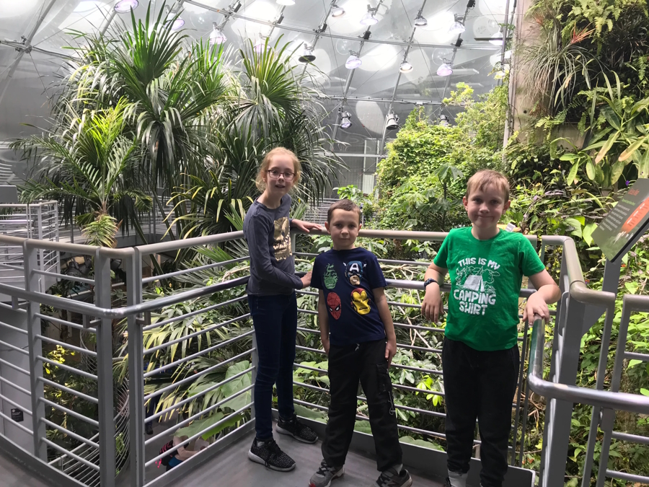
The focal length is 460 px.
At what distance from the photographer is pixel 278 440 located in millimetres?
2443

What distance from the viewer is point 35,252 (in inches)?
86.3

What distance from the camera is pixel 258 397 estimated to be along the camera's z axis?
2.16 metres

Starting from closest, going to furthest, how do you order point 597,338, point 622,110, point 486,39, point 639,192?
1. point 639,192
2. point 597,338
3. point 622,110
4. point 486,39

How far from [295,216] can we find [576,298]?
3383 mm

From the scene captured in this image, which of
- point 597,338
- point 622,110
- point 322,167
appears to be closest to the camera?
point 597,338

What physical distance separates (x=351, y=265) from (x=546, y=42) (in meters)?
4.56

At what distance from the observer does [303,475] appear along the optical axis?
2.15 metres

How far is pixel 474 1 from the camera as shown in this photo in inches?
544

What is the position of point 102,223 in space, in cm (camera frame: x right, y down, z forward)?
(-258, -23, 538)

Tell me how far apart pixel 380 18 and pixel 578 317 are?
16.1 m

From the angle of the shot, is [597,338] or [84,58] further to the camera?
[84,58]

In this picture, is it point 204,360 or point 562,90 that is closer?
point 204,360

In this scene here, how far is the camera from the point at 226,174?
5.34 metres

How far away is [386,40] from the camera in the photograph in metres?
16.0

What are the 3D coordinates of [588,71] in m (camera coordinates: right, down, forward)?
(2.82, -1.84, 4.96)

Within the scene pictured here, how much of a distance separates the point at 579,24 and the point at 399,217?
120 inches

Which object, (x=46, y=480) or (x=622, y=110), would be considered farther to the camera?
(x=622, y=110)

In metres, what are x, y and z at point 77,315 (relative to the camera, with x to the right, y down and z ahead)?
(-5.24, 1.53, 9.83)

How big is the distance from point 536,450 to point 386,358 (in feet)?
5.94

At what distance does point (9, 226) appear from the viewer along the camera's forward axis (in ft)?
28.5

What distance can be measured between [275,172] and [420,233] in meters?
0.70

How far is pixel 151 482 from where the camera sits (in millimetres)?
2002
